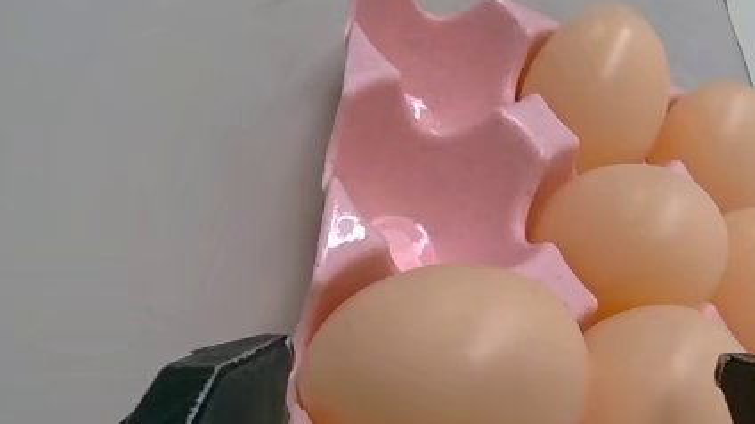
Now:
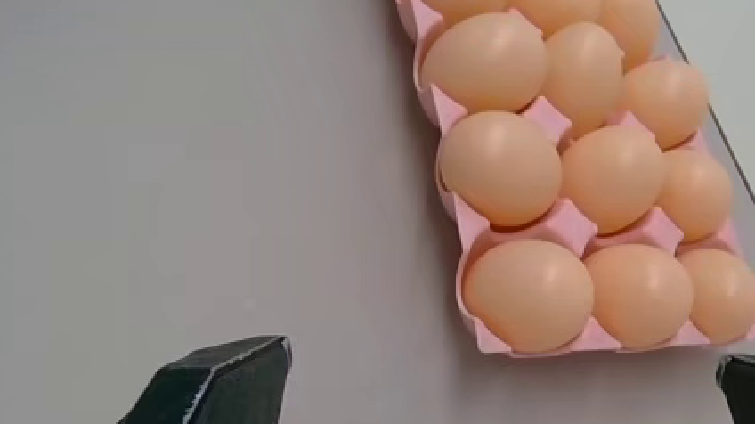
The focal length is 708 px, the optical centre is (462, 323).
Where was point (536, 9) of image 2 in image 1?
[599, 251]
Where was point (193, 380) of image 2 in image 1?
on the gripper
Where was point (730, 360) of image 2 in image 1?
on the gripper
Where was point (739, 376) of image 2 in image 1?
on the gripper
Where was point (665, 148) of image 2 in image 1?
out of view
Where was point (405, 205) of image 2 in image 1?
out of view
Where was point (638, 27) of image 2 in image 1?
out of view
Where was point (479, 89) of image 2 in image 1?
out of view
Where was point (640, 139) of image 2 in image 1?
out of view
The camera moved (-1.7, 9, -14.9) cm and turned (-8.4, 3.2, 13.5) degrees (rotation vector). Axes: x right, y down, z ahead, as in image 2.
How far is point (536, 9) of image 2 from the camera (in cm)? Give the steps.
In image 1: (599, 251)
Lens distortion: small
Corrected for the turn = (599, 251) rotated by (8.4, -3.2, -13.5) degrees = (529, 119)
Shift in y = 119 - 9 = 110 px
Pixels from centre = 119 - 323 = -204 px
Depth = (focal length * move down - pixels from centre * move ahead) / shift = (708 * 9 - (-204) * (-14.9)) / 110 = (6372 - 3039.6) / 110 = 3332.4 / 110 = 30.3 cm
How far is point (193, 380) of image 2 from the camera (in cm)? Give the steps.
In image 1: it moves with the camera, so can't triangulate
Depth by eye ≈ 7.1 cm
